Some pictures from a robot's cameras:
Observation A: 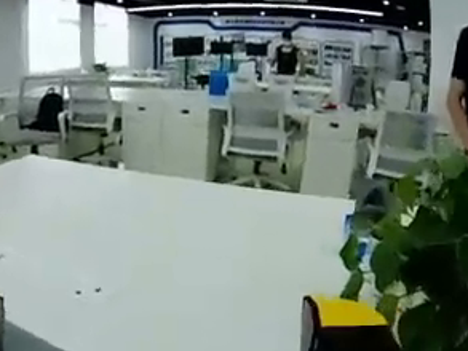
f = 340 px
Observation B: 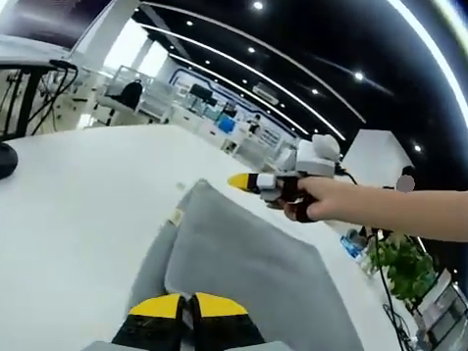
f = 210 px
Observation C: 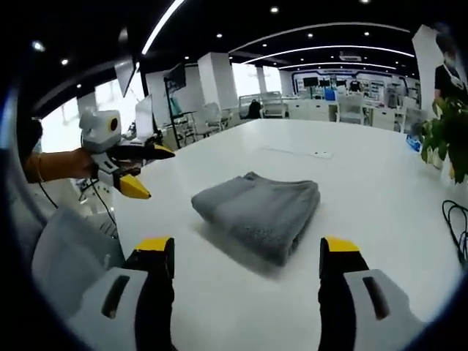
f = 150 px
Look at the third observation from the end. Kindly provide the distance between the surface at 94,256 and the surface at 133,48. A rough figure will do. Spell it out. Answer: Five hundred sixty-eight centimetres
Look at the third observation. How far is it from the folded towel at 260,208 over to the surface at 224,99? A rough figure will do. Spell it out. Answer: Four hundred seventy-four centimetres
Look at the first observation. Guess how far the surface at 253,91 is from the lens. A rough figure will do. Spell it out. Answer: Two hundred sixty-seven centimetres
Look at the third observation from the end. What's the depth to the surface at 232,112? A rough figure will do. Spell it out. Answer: Two hundred seventy-two centimetres
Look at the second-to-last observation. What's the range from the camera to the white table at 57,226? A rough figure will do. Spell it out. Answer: Thirteen centimetres
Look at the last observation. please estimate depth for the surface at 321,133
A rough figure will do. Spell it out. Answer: Sixty-three centimetres
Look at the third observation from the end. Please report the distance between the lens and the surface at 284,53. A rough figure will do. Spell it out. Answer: Five hundred fourteen centimetres
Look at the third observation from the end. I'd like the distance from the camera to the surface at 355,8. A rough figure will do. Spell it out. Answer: Five hundred sixty-two centimetres
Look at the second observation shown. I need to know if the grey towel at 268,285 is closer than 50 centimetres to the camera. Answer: Yes
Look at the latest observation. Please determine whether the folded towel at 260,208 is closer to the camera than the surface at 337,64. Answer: Yes
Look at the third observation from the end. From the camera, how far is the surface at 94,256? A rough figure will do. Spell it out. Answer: Sixty centimetres
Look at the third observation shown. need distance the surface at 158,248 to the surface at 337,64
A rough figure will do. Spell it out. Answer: Seven hundred fifty centimetres
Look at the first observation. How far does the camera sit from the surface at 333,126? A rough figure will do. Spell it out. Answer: Two hundred fifty-two centimetres
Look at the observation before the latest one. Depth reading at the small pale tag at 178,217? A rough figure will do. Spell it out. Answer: Twenty-seven centimetres
